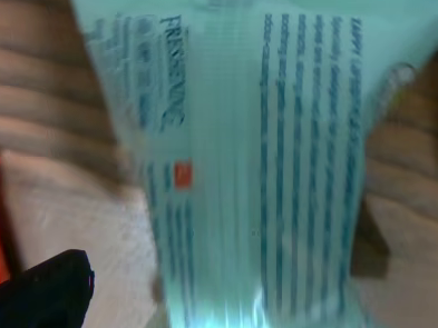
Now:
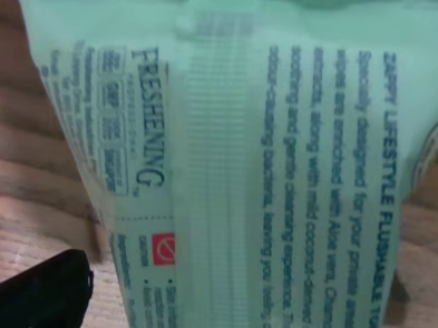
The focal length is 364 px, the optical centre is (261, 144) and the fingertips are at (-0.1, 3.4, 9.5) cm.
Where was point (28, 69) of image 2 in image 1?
[67, 45]
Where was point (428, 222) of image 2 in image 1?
[405, 182]
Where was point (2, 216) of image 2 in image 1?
[37, 175]
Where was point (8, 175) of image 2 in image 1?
[44, 138]
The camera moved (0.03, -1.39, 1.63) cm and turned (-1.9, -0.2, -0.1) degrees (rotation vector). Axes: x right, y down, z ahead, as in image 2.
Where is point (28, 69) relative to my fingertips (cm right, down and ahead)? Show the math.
Match in image 1: (67, 45)
Lens distortion: small
Without the rotation = (67, 45) rotated by (1.9, 0.2, 0.1) degrees = (67, 32)
Disparity in x = 67 - 28 = 39 px
Pixels from centre = 67 - 261 = -194 px
Depth = (focal length * move right - pixels from centre * move ahead) / disparity = (364 * 0.03 - (-194) * 1.63) / 39 = (10.92 - (-316.22)) / 39 = 327.14 / 39 = 8.4 cm
Right of the camera = (x - centre x) * depth / focal length = (28 - 261) * 8.4 / 364 = -5.4 cm
Down from the camera = (y - centre y) * depth / focal length = (69 - 144) * 8.4 / 364 = -1.7 cm
Offset = (right, down, depth) - fingertips = (-5.4, -1.7, 8.4) - (-0.1, 3.4, 9.5) = (-5.3, -5.1, -1.1) cm
Would the fingertips close on that exact spot? no
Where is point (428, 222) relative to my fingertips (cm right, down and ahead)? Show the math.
Match in image 1: (405, 182)
Lens distortion: small
Without the rotation = (405, 182) rotated by (1.9, 0.2, 0.1) degrees = (406, 170)
Disparity in y = 170 - 222 = -52 px
Pixels from centre = 170 - 144 = 26 px
Depth = (focal length * move down - pixels from centre * move ahead) / disparity = (364 * (-1.39) - 26 * 1.63) / (-52) = (-505.96 - 42.38) / (-52) = -548.34 / (-52) = 10.5 cm
Right of the camera = (x - centre x) * depth / focal length = (428 - 261) * 10.5 / 364 = 4.8 cm
Down from the camera = (y - centre y) * depth / focal length = (222 - 144) * 10.5 / 364 = 2.2 cm
Offset = (right, down, depth) - fingertips = (4.8, 2.2, 10.5) - (-0.1, 3.4, 9.5) = (4.9, -1.2, 1.0) cm
Would the fingertips close on that exact spot? maybe
